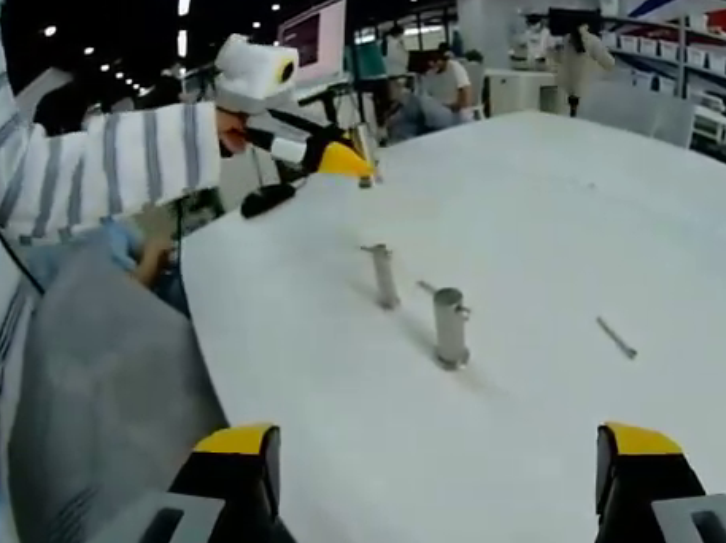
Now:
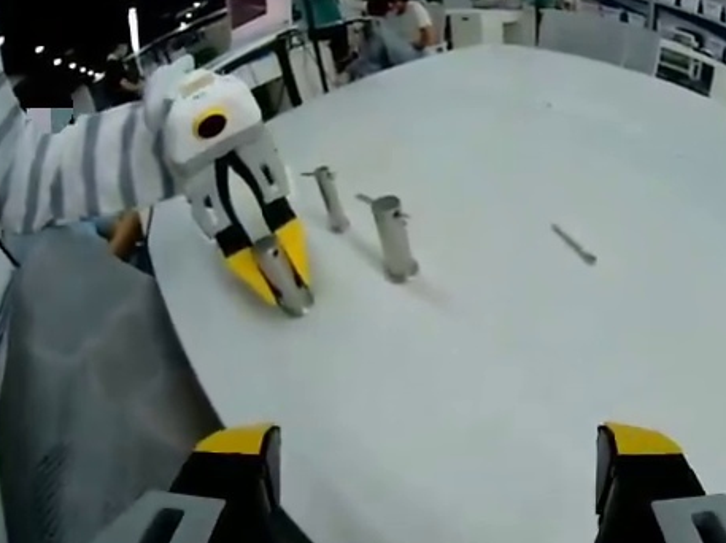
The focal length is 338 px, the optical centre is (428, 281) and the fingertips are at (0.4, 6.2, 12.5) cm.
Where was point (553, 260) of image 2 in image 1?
[596, 355]
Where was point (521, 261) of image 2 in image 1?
[567, 354]
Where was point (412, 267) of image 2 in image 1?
[464, 355]
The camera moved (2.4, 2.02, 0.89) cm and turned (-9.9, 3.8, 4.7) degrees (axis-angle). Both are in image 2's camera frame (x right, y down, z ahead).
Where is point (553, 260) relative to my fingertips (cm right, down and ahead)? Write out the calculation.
Match in image 1: (596, 355)
Lens distortion: too large to triangulate
Depth: about 24.9 cm
Right of the camera: about 9.7 cm
Down from the camera: about -1.7 cm
Offset = (right, down, depth) - fingertips = (9.7, -1.7, 24.9) - (0.4, 6.2, 12.5) = (9.3, -7.9, 12.4) cm
Would the fingertips close on that exact spot? no
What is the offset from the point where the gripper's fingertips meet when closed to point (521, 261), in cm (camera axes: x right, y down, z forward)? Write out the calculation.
Match in image 1: (567, 354)
Lens distortion: too large to triangulate
Depth: about 25.2 cm
Right of the camera: about 7.2 cm
Down from the camera: about -1.6 cm
Offset = (right, down, depth) - fingertips = (7.2, -1.6, 25.2) - (0.4, 6.2, 12.5) = (6.8, -7.8, 12.7) cm
Would the fingertips close on that exact spot? no
